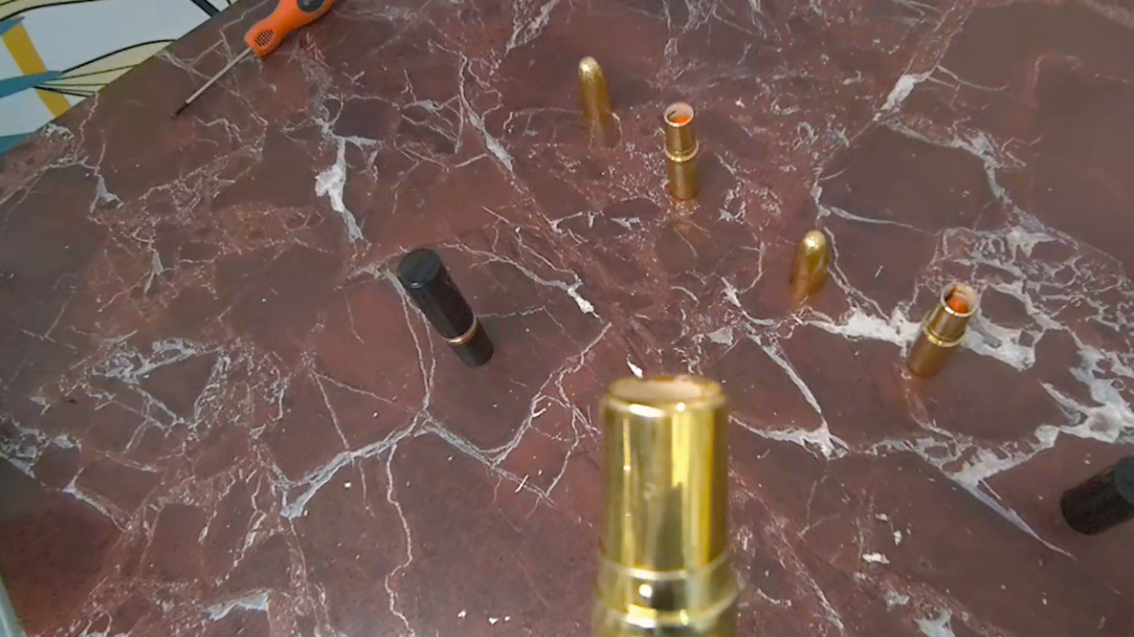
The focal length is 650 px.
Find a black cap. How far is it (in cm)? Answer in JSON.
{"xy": [1129, 488], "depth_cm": 25.5}
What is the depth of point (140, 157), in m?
0.460
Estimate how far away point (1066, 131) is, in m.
0.391
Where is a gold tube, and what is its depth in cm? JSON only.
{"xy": [664, 620], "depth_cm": 7.7}
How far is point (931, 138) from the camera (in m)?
0.399
